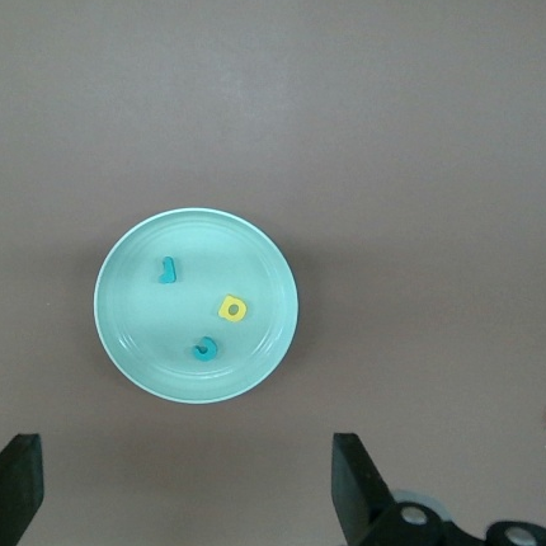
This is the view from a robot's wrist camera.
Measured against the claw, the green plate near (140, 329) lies left.
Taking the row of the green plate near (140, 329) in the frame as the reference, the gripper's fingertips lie below it.
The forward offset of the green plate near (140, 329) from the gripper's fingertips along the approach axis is 13 inches.
